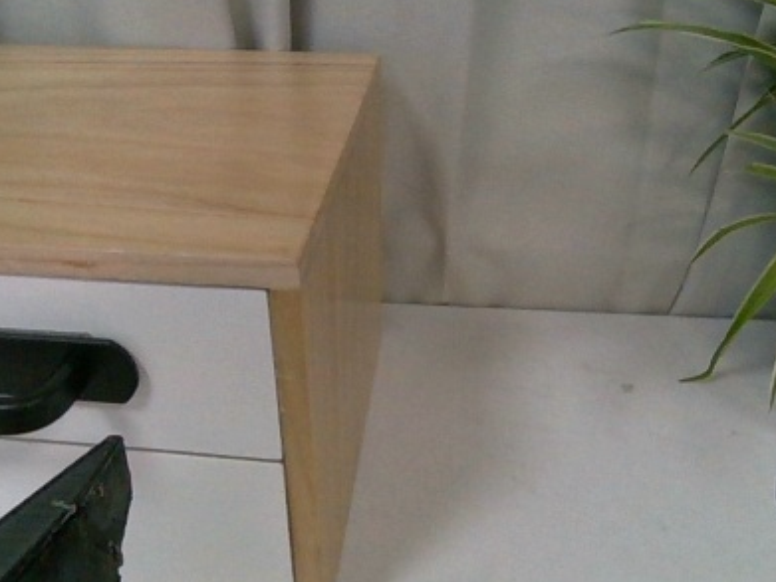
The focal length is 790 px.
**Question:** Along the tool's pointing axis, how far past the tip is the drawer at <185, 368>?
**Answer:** 16.1 cm.

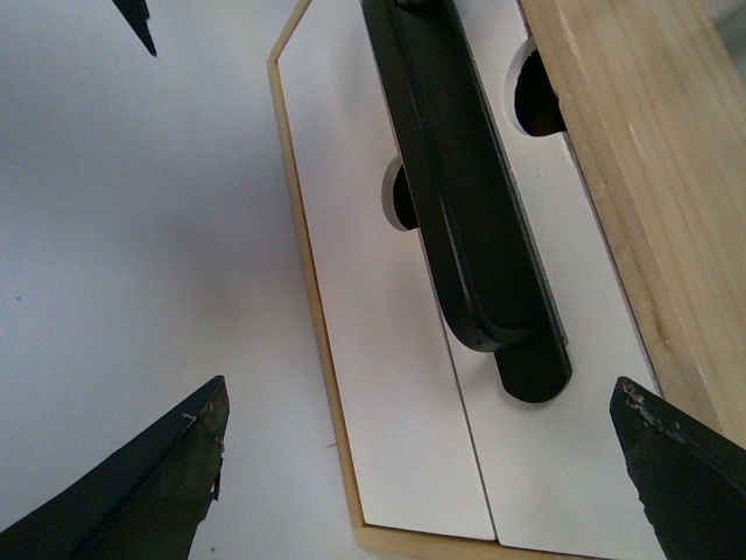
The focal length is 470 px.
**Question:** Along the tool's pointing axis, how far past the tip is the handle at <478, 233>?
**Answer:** 8.2 cm.

